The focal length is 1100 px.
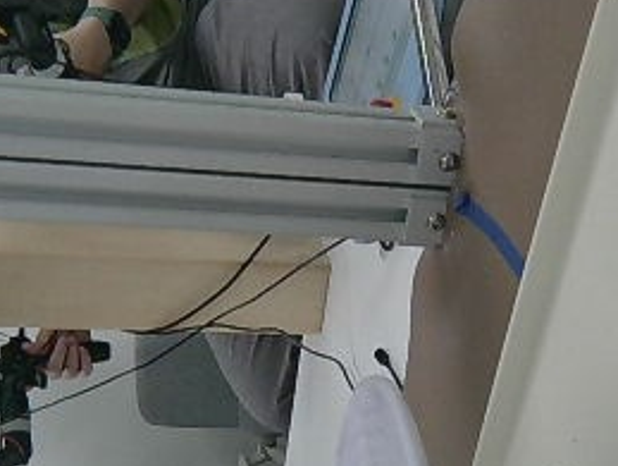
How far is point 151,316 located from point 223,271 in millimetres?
102

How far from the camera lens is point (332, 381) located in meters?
1.257

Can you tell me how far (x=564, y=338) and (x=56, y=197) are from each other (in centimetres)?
24.8

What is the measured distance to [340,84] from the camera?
114.8cm

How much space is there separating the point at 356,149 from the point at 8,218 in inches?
6.74

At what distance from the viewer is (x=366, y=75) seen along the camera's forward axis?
1.049m

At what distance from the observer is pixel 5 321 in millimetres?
1263

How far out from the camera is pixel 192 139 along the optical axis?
1.767 feet

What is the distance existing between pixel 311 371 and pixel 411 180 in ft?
2.755

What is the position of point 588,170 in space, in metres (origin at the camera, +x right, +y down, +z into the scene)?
(0.108, -0.024, 0.426)

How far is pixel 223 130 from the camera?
1.766 ft

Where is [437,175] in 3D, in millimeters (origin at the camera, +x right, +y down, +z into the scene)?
(66, -29, 565)

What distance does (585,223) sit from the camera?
43.0cm

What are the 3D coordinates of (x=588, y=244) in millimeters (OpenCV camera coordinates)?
(109, 5, 426)

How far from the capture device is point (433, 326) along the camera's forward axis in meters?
0.600

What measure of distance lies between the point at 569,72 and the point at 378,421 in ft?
0.804

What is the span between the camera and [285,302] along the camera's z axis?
1317 mm
